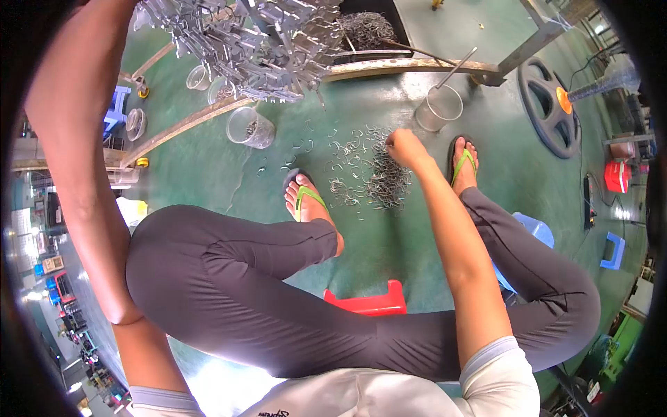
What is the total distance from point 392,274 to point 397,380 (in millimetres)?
449

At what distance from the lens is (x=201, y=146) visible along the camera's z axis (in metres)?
0.662

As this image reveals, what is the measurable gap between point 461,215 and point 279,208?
0.502 metres

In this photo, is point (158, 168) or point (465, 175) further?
point (158, 168)

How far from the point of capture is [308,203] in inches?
22.39

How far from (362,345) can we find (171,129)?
78.2 cm

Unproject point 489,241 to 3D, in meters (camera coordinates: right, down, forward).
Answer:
(0.321, 0.075, 0.362)

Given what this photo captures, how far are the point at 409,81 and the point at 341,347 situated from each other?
736 mm

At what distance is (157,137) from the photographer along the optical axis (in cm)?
51.1

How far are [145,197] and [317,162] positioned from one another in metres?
0.890

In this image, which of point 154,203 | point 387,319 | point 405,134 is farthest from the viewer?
point 154,203

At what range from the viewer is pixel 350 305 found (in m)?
0.530

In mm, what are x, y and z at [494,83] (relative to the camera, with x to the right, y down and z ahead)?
(484, -379, 437)

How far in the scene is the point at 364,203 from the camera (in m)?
0.618

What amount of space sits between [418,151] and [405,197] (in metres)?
0.205

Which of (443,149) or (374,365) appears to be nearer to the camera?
(374,365)

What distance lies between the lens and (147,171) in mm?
711

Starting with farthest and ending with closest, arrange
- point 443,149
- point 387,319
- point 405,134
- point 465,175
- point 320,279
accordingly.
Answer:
point 320,279
point 443,149
point 465,175
point 405,134
point 387,319

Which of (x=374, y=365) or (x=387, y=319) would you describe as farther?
(x=387, y=319)

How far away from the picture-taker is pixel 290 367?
0.262 metres

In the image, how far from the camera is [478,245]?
279 mm

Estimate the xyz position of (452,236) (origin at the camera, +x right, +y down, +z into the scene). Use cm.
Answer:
(18.8, 4.8, 30.8)

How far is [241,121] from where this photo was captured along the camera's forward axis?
1.987 feet
